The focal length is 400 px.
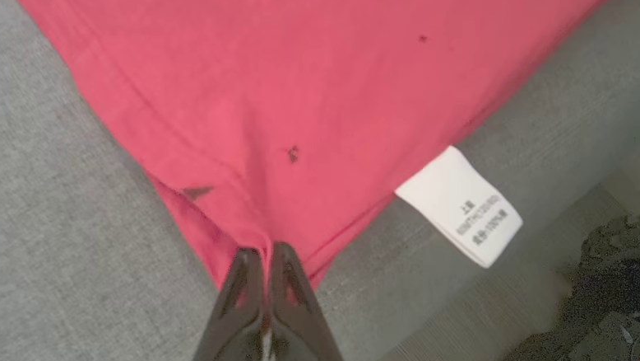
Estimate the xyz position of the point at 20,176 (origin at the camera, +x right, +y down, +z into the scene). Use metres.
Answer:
(-0.107, -0.002, 0.130)

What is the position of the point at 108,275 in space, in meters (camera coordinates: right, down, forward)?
(-0.073, 0.033, 0.129)

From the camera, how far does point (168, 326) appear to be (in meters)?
0.131

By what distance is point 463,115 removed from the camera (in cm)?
16.0

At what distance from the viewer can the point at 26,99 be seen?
0.458ft

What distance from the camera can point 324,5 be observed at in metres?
0.174

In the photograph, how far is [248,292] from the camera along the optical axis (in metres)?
0.082

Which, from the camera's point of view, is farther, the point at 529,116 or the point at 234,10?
the point at 529,116

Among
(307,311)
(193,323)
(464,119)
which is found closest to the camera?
(307,311)

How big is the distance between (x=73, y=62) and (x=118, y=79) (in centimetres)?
2.1

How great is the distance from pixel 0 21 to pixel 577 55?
261 mm

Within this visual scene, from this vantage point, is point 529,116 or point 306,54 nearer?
point 306,54

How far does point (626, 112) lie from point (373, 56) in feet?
0.476

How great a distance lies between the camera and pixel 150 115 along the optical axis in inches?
5.52

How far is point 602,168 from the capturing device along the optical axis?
8.42 inches

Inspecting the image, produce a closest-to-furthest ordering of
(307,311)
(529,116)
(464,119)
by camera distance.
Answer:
(307,311), (464,119), (529,116)

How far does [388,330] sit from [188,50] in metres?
0.137

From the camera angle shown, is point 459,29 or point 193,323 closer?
point 193,323

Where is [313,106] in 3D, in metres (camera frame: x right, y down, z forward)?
(-0.003, -0.027, 0.154)

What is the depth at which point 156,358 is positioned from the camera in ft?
0.416

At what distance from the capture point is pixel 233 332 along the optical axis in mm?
71

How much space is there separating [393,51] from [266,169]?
7.2cm

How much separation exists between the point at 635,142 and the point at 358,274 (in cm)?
17.0
